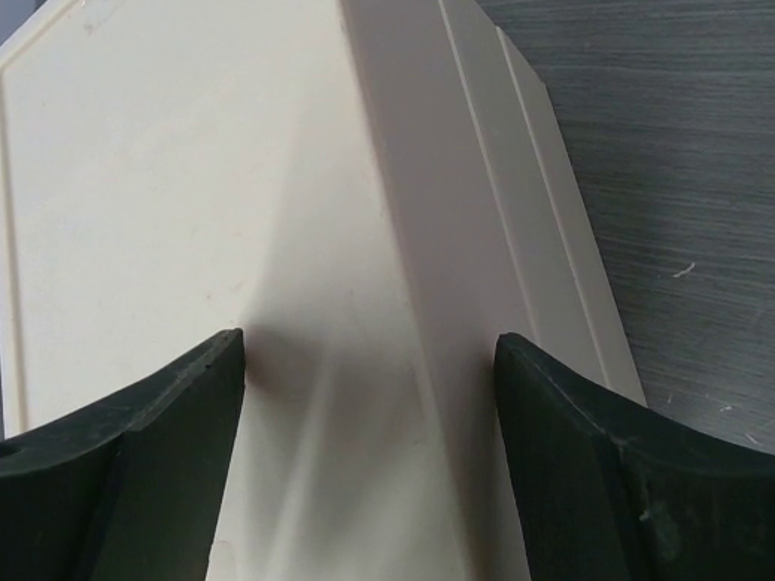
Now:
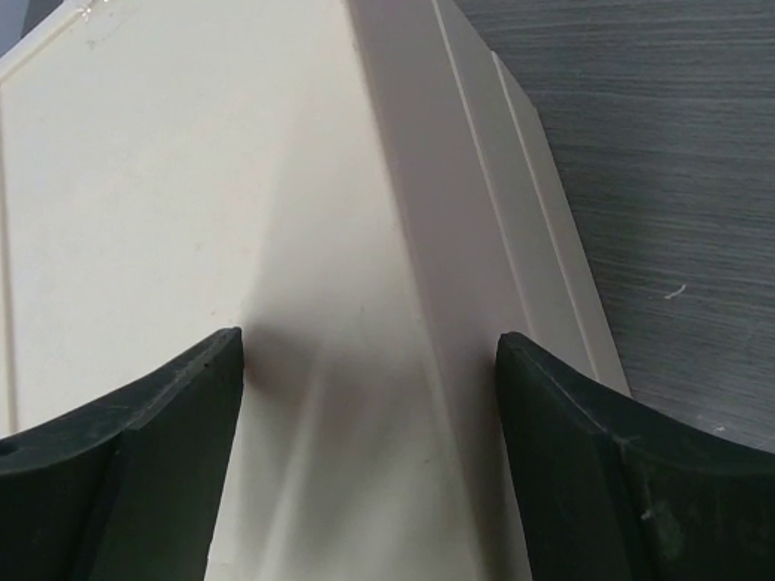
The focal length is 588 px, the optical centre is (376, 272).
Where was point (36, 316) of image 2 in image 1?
[43, 299]
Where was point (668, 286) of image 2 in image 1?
[677, 265]
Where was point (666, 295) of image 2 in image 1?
[676, 274]
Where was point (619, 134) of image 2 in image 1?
[629, 110]
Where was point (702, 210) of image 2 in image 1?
[713, 187]
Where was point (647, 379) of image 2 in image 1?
[655, 358]
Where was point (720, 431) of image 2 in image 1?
[727, 411]
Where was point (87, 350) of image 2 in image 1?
[91, 333]
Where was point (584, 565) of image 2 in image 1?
on the gripper
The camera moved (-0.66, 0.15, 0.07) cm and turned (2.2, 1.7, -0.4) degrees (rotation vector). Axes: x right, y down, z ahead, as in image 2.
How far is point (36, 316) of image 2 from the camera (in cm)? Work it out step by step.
Match in image 1: (43, 299)
Lens distortion: small
Corrected for the turn = (43, 299) rotated by (-2.2, -1.7, 0.4) degrees = (18, 320)
Shift in x = 18 - 36 = -18 px
Pixels from centre = 18 - 376 = -358 px
Depth = (focal length * move right - pixels from centre * move ahead) / shift = (588 * (-0.66) - (-358) * 0.07) / (-18) = (-388.08 - (-25.06)) / (-18) = -363.02 / (-18) = 20.2 cm
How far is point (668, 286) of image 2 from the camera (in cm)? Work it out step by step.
Match in image 1: (677, 265)
Lens distortion: small
Corrected for the turn = (677, 265) rotated by (-2.2, -1.7, 0.4) degrees = (655, 290)
Shift in x = 655 - 668 = -13 px
Pixels from centre = 655 - 376 = 279 px
Depth = (focal length * move right - pixels from centre * move ahead) / shift = (588 * (-0.66) - 279 * 0.07) / (-13) = (-388.08 - 19.53) / (-13) = -407.61 / (-13) = 31.4 cm
